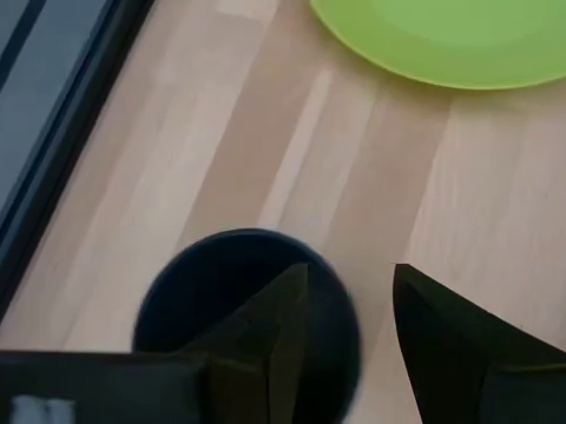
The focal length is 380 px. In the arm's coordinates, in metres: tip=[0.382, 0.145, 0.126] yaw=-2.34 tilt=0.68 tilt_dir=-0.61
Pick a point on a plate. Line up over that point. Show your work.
Plate: at (480, 45)
Going straight down, the gripper lands at: (359, 314)
Gap right in the image ≈ 0.090 m
Gap up in the image ≈ 0.179 m
Image right, in the arm's axes = (cos(yaw), sin(yaw)) = (cos(-2.34), sin(-2.34)) = (-0.696, -0.718)
Image up, in the arm's axes = (-sin(yaw), cos(yaw)) = (0.718, -0.696)
Move = gap right × image right + gap up × image up = 0.090 × (-0.696, -0.718) + 0.179 × (0.718, -0.696) = (0.066, -0.189) m
Target = tip + move = (0.382, 0.145) + (0.066, -0.189) = (0.448, -0.044) m
Length of the move = √(0.066² + (-0.189)²) = 0.200 m
Lined up already (within 0.02 m)? 0.200 ≥ 0.02, so no
